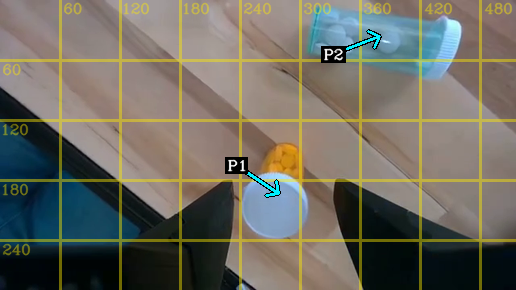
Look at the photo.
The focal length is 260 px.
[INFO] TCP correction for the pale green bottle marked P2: Right 0.05 metres; up 0.06 metres
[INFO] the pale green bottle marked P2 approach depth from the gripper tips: 0.04 metres
